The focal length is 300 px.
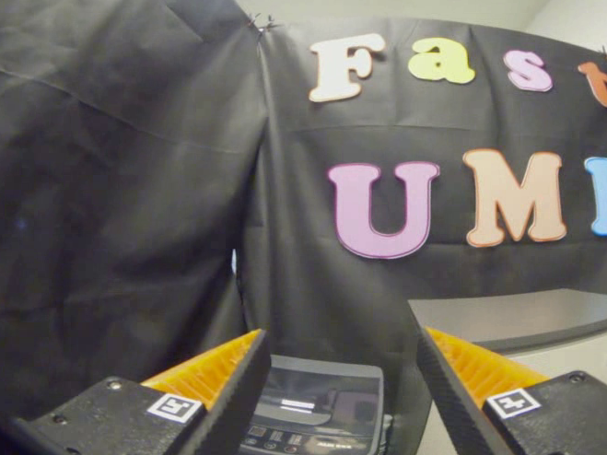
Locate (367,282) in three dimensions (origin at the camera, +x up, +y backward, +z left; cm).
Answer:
(-17.5, -80.8, -17.1)

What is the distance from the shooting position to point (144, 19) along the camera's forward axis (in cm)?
42.7

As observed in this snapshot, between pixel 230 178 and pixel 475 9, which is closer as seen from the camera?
pixel 230 178

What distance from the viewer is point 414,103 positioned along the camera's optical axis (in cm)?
77.6

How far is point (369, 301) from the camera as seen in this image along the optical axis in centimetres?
80.0

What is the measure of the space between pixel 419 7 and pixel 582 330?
1.57 metres

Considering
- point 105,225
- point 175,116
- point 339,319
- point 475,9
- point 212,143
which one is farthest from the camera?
point 475,9

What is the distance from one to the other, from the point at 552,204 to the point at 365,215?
21.41 inches

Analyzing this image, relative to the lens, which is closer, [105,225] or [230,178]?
[105,225]

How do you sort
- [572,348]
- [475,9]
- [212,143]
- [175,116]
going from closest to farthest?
[572,348], [175,116], [212,143], [475,9]

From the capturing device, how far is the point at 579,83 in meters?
0.59

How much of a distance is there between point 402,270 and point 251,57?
0.98 metres

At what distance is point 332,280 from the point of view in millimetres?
839

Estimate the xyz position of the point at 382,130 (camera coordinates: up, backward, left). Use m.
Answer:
(0.318, -0.798, -0.220)

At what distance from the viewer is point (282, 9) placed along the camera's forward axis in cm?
114.3

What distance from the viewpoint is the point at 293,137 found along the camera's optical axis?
0.91m

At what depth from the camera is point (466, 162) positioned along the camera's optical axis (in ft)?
2.31

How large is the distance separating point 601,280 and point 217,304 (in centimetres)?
112.3

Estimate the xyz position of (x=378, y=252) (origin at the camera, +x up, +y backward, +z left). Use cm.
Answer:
(-8.0, -79.7, -20.0)

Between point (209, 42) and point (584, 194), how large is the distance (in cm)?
122.5

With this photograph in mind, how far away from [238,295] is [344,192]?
1.497 feet

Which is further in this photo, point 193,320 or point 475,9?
point 475,9

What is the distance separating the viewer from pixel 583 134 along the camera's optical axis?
0.59 m
